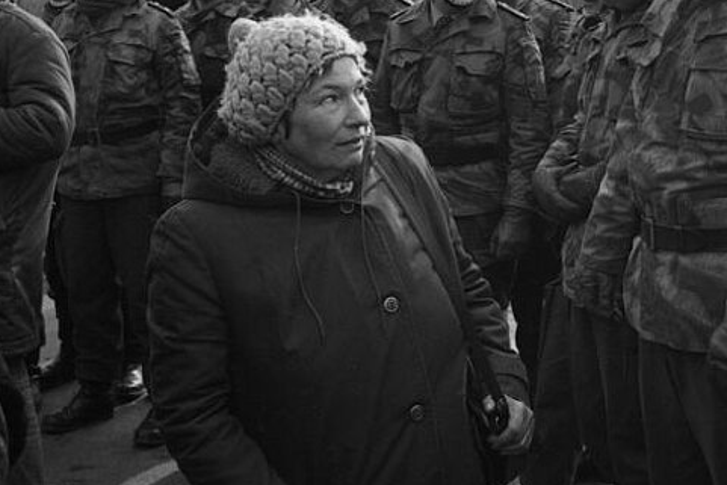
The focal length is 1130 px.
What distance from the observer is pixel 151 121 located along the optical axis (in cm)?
624

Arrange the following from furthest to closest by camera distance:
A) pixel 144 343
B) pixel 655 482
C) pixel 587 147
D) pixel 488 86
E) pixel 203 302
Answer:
pixel 144 343, pixel 488 86, pixel 587 147, pixel 655 482, pixel 203 302

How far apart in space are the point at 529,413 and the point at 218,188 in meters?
0.98

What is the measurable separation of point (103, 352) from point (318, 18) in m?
3.67

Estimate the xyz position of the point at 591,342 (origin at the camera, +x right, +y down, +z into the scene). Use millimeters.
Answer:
(858, 375, 4228)

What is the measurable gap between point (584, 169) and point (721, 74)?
1145 mm

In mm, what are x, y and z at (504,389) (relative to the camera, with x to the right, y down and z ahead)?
(364, 376, 2924)

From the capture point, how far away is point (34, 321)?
180 inches

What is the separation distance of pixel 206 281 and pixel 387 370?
0.47 metres

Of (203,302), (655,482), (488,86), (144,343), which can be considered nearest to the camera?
(203,302)

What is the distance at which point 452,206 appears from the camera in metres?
5.33

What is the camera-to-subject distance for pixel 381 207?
2.79 metres

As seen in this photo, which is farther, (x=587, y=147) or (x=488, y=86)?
(x=488, y=86)

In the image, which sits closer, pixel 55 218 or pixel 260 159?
pixel 260 159

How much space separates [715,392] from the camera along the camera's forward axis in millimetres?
3147

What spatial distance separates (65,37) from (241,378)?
13.8 feet

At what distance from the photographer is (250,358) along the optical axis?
2.68 m

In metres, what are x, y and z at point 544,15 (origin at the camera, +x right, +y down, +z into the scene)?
(1.10, -1.38, 6.75)

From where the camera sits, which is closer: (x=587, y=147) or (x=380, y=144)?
(x=380, y=144)

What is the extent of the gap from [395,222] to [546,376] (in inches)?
84.3

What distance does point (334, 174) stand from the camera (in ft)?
9.01

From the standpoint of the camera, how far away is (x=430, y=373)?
2.74m

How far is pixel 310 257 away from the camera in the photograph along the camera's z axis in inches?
105
